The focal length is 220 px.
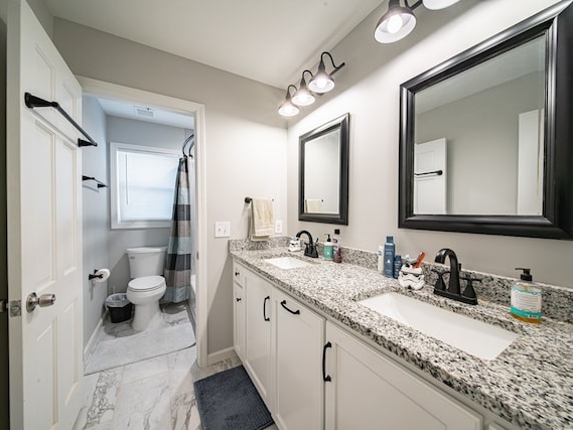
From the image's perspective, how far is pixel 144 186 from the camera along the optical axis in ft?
10.2

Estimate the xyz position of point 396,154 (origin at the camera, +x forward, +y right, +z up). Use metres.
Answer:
(1.19, 0.62, 0.34)

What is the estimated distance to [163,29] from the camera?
4.95ft

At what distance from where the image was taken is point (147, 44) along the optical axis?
165 cm

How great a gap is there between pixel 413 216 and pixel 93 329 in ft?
9.41

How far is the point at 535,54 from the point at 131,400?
273 centimetres

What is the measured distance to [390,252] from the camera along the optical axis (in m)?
1.15

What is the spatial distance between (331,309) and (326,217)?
0.97 m

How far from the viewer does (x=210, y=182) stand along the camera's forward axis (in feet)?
6.04

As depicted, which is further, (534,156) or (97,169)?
(97,169)

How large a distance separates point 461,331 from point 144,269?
312cm

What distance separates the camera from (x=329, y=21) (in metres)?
1.39

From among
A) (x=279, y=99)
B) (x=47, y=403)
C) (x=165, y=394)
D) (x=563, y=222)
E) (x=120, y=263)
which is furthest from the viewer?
(x=120, y=263)

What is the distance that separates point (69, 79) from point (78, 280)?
3.77 ft

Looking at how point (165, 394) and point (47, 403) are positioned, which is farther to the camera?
point (165, 394)

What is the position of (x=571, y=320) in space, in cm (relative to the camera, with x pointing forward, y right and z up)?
(64, 90, -33)

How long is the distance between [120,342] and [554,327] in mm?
2927

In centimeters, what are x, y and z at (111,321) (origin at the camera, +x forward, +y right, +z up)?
(250, -193, -118)

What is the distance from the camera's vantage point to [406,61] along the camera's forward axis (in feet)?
3.75

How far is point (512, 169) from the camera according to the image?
80cm

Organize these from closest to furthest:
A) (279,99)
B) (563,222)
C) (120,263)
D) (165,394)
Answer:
1. (563,222)
2. (165,394)
3. (279,99)
4. (120,263)

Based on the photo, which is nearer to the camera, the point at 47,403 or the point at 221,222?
the point at 47,403

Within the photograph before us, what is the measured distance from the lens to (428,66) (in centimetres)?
105
